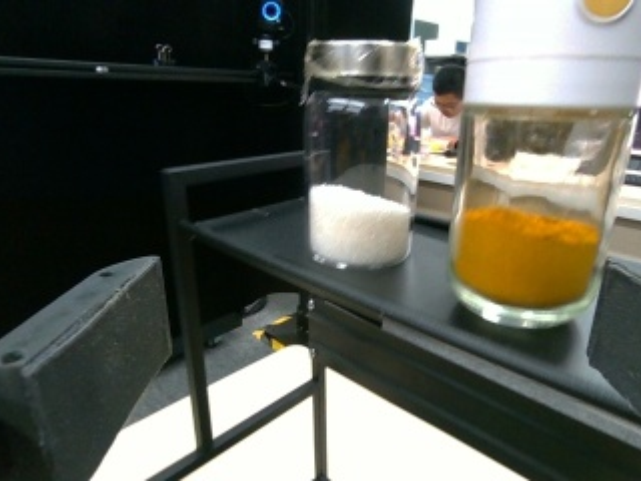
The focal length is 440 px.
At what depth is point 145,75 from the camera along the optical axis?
1.19 m

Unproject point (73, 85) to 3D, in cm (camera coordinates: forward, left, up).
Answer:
(109.4, 61.1, 38.5)

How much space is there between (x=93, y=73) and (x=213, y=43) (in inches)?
14.75

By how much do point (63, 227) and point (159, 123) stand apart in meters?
0.38

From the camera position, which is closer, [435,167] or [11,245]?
[11,245]

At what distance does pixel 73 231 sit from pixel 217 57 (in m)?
0.66

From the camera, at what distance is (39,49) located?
1039mm

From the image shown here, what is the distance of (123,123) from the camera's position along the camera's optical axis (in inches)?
46.98

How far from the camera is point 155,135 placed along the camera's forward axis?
4.145 ft

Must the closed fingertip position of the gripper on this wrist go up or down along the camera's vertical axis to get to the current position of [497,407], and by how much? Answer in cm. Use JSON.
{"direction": "down", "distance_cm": 9.5}

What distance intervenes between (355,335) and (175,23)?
121.0cm

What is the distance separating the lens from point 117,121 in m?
1.18

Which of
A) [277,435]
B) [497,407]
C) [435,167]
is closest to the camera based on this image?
[497,407]

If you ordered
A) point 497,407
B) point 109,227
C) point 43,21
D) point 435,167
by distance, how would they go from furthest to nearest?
point 435,167, point 109,227, point 43,21, point 497,407

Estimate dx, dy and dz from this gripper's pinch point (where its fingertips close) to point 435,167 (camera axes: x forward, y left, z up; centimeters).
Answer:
(157.2, -43.8, 29.2)

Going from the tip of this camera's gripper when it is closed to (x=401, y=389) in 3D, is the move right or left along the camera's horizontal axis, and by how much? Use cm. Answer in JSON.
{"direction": "right", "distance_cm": 4.7}

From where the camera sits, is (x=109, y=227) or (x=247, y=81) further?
(x=247, y=81)

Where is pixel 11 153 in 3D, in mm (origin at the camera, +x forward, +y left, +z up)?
(1031, 718, 203)

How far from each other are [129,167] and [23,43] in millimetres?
359

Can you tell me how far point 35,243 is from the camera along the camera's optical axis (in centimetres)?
110.6

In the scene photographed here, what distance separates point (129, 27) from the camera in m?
1.16

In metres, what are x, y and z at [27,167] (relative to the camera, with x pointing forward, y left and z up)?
(1.056, 0.698, 0.174)

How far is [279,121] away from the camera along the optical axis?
1542 millimetres

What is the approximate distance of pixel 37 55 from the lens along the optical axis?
1.04m

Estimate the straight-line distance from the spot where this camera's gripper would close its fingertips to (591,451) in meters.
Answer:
0.20

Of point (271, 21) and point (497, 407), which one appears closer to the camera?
point (497, 407)

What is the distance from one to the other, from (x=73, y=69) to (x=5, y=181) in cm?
31.2
